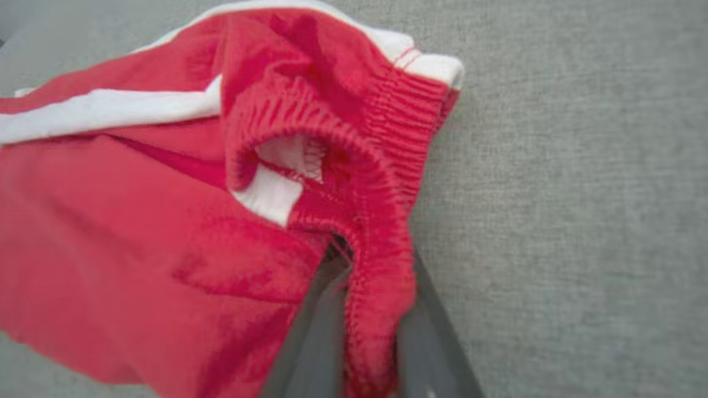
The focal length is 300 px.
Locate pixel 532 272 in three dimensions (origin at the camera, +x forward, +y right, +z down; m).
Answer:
(0.082, 0.049, 0.020)

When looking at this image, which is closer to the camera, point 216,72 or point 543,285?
point 543,285

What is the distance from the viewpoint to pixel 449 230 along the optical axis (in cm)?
9.2

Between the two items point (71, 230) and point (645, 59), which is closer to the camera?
point (645, 59)

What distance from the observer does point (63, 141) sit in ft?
0.489

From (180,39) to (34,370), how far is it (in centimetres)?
17.9

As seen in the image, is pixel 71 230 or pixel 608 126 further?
pixel 71 230

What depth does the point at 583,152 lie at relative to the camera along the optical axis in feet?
0.280

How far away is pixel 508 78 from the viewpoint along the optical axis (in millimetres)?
99

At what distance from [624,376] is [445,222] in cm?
5.7

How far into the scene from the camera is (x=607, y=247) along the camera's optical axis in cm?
7.7

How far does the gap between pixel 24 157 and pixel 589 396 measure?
269 millimetres

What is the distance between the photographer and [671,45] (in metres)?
0.085

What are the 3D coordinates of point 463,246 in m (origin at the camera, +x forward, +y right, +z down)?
(0.089, 0.033, 0.014)

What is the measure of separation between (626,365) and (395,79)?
0.313ft

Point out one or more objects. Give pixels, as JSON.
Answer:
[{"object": "garment", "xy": [123, 229]}]

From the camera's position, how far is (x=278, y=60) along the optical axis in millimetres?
98

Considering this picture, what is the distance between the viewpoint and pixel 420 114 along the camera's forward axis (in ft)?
0.281
